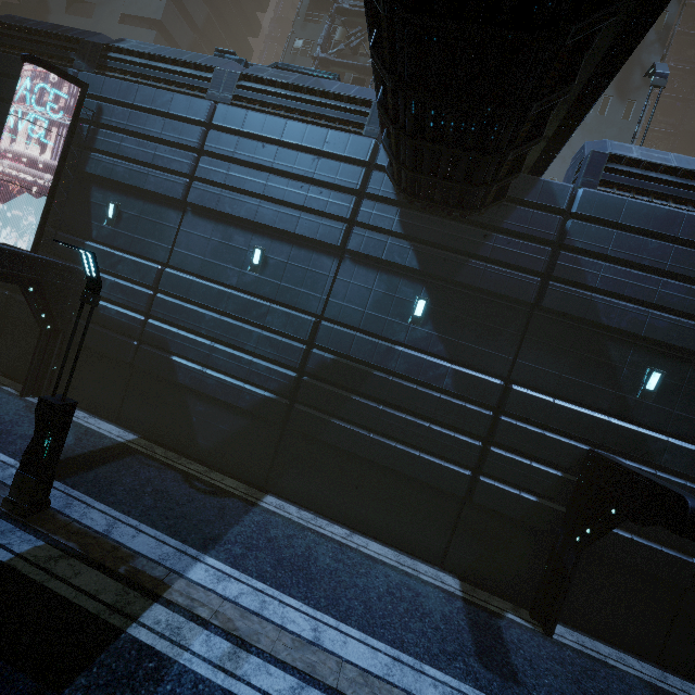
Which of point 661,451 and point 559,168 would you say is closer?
point 661,451

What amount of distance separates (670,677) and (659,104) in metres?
61.9

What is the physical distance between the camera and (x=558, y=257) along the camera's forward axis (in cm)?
995

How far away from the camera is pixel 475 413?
10211 millimetres

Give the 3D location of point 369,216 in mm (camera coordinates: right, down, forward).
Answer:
(701, -4119, 10938)

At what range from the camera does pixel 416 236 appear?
10.7m

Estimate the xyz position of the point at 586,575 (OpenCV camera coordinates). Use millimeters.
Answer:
(6729, 6393, 9766)

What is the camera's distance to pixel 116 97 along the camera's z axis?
12.7 meters

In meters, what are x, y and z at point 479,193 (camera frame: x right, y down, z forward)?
(3.40, -3.96, 8.95)

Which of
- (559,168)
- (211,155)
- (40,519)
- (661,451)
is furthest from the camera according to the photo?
(559,168)

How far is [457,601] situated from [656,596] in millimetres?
5484

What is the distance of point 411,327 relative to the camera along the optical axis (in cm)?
1082

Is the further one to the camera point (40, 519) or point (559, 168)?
point (559, 168)

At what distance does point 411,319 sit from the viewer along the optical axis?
35.5 feet

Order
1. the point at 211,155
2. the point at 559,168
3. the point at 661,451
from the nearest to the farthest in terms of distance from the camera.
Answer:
the point at 661,451
the point at 211,155
the point at 559,168

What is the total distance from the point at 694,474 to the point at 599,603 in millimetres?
4375

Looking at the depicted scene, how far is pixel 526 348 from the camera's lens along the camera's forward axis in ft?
33.6

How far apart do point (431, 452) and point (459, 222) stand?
278 inches

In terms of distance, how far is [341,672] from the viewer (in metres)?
6.17

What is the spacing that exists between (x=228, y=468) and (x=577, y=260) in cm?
1255

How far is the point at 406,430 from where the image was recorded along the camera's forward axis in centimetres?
1054

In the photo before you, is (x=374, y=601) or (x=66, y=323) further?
(x=66, y=323)

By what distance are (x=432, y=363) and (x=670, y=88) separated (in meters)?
61.5
